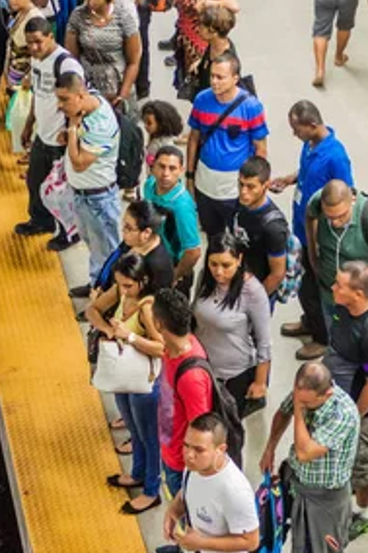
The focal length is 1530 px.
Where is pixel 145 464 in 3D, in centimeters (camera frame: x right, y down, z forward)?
(-20, 96, 776)

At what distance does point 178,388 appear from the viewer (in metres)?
6.39

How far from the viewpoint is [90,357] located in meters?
7.45

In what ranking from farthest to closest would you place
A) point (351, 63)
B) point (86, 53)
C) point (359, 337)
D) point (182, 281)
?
point (351, 63) → point (86, 53) → point (182, 281) → point (359, 337)

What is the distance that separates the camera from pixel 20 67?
32.0 feet

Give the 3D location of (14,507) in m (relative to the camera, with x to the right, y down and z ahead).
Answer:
(-1.00, 1.36, 8.92)

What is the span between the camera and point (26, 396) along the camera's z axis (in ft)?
28.2

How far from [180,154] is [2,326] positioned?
2.27 meters

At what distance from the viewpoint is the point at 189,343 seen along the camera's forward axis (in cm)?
643

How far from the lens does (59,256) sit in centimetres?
990

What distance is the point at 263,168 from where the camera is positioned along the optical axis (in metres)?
7.46

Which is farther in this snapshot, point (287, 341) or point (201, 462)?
point (287, 341)

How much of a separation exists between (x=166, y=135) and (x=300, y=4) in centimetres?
545

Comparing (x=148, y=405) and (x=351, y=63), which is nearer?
(x=148, y=405)

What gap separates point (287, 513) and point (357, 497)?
99 cm

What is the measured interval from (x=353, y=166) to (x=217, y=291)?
3.95 m

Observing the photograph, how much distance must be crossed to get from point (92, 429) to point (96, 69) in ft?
7.88

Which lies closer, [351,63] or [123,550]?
[123,550]

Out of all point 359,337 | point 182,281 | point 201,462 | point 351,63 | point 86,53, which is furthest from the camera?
point 351,63

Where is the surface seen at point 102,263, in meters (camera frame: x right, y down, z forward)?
(-0.47, -0.07, 8.80)

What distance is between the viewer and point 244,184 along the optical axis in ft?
24.2

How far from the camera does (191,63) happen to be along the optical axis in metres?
10.2

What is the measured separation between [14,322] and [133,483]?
1.74 metres
